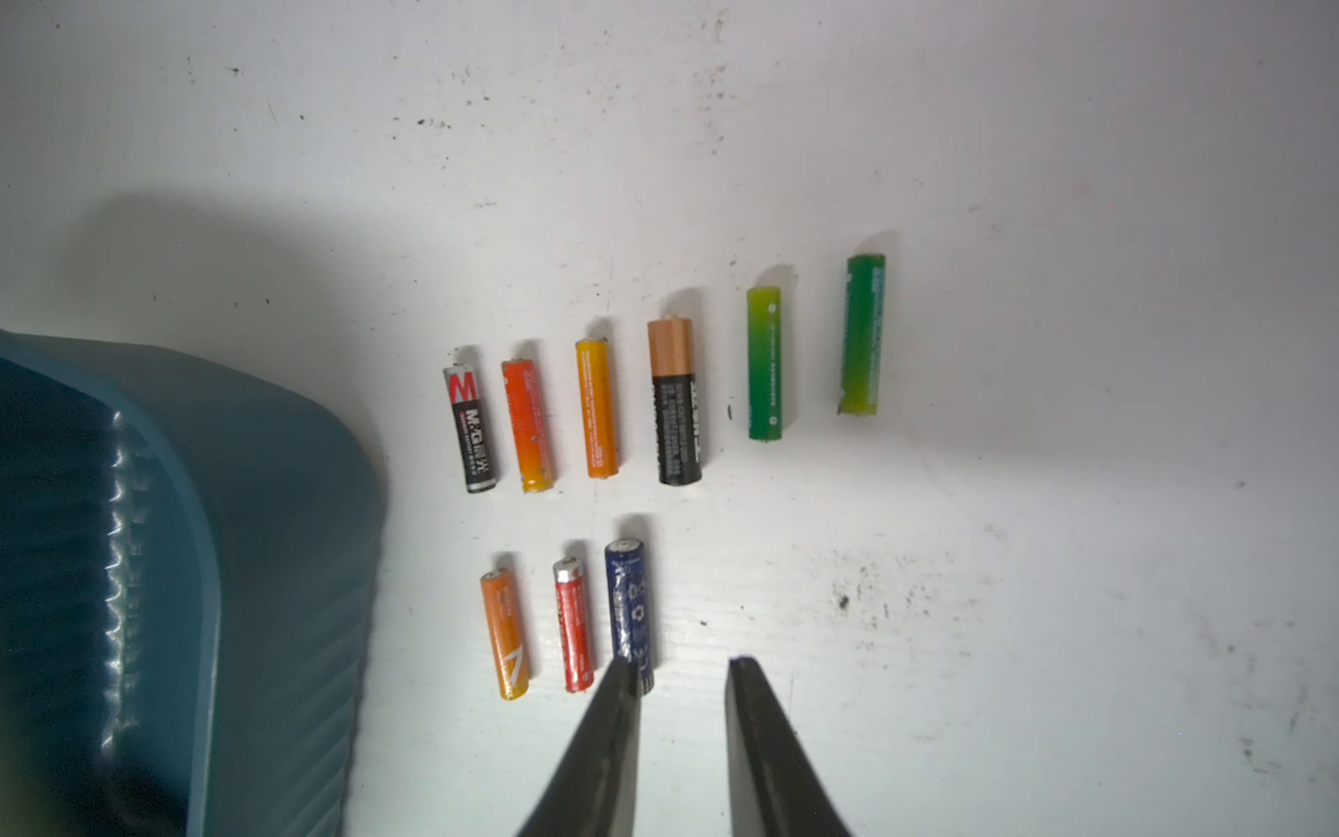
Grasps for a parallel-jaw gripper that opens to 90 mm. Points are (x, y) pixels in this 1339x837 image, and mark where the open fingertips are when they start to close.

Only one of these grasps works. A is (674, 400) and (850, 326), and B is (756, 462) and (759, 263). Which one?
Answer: B

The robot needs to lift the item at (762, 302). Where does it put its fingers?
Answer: [[752, 470], [778, 253]]

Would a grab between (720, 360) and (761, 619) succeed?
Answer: No

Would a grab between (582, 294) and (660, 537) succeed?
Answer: No

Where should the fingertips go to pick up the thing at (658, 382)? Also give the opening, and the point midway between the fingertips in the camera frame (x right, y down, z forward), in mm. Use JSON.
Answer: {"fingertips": [[646, 271], [711, 526]], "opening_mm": 80, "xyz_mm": [4, -5, 152]}

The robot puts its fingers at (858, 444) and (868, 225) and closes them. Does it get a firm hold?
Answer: Yes

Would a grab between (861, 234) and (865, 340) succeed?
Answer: No

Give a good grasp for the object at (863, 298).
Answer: [[804, 335], [921, 339]]

